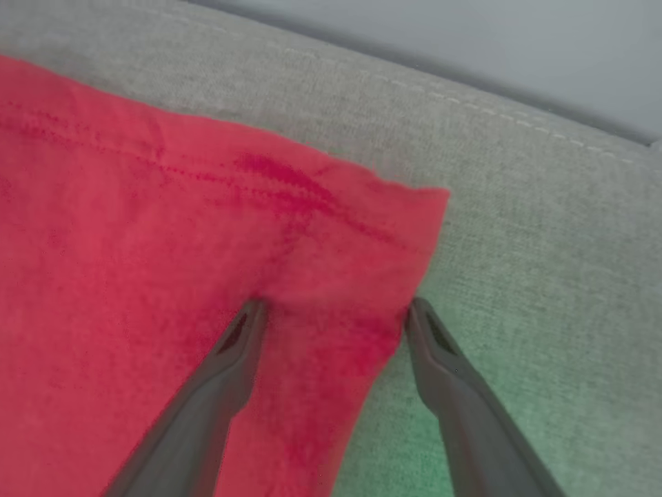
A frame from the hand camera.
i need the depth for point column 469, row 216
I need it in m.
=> 0.129 m
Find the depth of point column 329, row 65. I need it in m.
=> 0.139 m
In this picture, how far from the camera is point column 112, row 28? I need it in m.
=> 0.138 m
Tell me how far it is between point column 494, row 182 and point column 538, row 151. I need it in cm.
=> 2.3 cm
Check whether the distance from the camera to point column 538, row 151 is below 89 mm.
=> No
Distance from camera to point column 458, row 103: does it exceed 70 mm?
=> Yes
